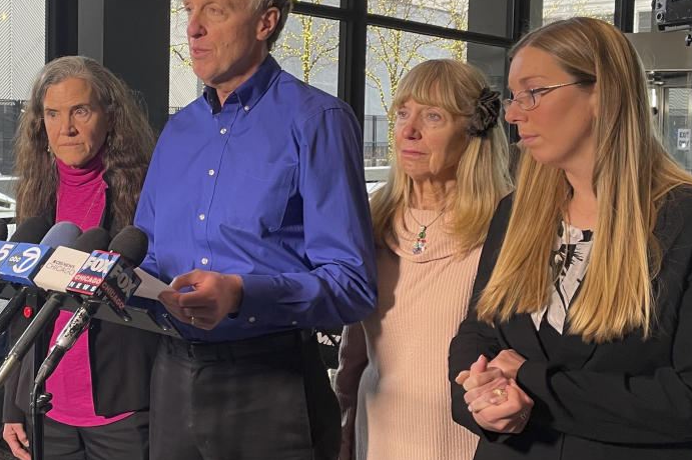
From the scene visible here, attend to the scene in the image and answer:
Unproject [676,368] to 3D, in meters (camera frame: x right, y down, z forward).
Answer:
(0.46, 0.19, 1.22)

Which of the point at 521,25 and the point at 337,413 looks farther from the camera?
the point at 521,25

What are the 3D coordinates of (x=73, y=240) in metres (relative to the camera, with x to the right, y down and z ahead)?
(-0.47, 0.02, 1.45)

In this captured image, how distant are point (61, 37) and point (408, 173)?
2.91m

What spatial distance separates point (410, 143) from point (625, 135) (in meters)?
0.58

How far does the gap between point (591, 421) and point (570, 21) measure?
62 centimetres

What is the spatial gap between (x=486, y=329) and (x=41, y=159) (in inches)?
48.3

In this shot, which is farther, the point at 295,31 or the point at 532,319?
the point at 295,31

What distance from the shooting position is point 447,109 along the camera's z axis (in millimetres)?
1823

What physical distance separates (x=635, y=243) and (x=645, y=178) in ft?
0.38

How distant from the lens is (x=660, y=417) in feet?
3.91

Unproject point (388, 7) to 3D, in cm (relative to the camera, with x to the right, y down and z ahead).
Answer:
(29, -156, 602)

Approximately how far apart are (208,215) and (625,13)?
7.31 meters

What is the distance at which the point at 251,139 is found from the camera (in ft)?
5.46

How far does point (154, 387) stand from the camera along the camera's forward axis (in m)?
1.70

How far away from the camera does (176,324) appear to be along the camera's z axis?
5.44 feet

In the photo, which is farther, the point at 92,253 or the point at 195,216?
the point at 195,216

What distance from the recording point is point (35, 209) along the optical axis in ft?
6.74

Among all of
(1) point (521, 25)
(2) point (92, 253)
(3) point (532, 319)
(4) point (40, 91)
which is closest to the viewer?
(2) point (92, 253)

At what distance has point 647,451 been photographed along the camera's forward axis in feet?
4.04

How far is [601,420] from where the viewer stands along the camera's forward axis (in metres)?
1.22

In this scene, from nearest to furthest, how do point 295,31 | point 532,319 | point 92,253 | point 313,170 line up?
point 92,253 → point 532,319 → point 313,170 → point 295,31

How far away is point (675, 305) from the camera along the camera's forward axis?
4.03ft
